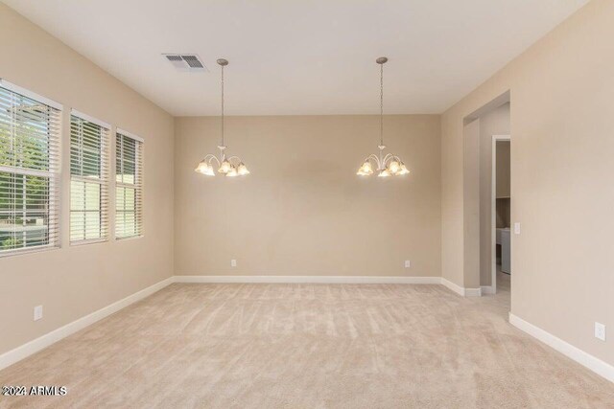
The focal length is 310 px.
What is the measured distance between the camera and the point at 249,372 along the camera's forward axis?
8.51 feet

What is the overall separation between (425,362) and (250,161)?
428cm

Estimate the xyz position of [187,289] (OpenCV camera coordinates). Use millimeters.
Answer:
(-2004, 1433, 5273)

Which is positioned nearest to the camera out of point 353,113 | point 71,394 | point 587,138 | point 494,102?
point 71,394

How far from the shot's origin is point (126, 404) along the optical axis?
2.15 meters

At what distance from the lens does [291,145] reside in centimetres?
579

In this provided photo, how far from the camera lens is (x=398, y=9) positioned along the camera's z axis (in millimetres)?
2719

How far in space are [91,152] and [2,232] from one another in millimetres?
1409

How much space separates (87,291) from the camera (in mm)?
3621

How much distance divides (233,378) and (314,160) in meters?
4.02

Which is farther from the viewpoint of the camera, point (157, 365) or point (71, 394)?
point (157, 365)

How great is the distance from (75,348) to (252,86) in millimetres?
3668

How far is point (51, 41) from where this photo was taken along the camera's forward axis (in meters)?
3.12

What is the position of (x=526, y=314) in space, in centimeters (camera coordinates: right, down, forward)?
(241, 121, 345)

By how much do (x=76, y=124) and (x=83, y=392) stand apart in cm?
278

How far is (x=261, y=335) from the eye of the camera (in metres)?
3.35

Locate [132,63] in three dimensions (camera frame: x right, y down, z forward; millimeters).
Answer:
(-2074, -1680, 3744)

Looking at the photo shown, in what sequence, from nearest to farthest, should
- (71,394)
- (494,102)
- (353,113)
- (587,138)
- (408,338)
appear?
(71,394) < (587,138) < (408,338) < (494,102) < (353,113)

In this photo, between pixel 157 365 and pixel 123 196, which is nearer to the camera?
pixel 157 365

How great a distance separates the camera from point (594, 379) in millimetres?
2471

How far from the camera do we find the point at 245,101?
5016mm

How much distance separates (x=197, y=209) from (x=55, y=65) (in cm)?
308

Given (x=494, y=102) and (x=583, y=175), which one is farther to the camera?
(x=494, y=102)
